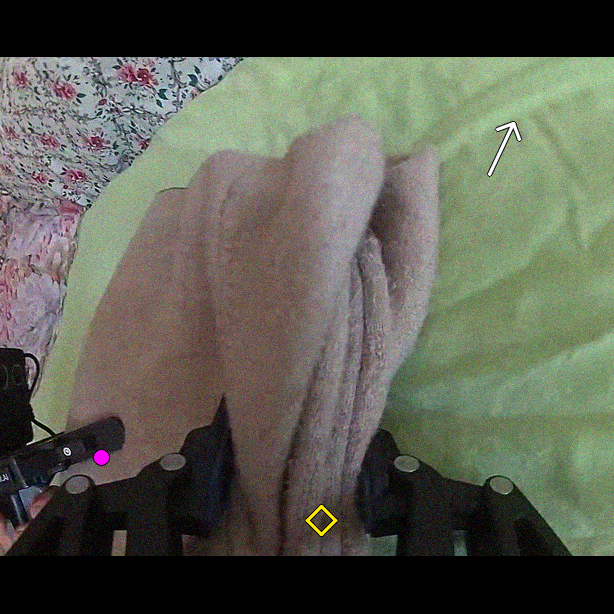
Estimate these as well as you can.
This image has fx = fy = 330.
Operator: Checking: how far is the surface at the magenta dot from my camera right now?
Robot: 0.150 m.
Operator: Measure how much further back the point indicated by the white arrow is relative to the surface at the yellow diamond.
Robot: 0.036 m.
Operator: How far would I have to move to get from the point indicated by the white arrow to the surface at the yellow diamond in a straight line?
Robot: 0.177 m.
